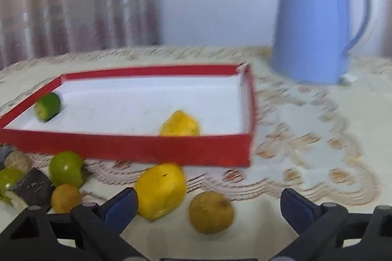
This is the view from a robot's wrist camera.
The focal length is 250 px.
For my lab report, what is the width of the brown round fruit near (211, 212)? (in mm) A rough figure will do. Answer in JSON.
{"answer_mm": 30}
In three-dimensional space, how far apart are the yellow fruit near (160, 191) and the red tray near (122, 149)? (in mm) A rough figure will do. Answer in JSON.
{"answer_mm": 69}
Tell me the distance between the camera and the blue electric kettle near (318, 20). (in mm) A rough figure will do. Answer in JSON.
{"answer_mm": 362}
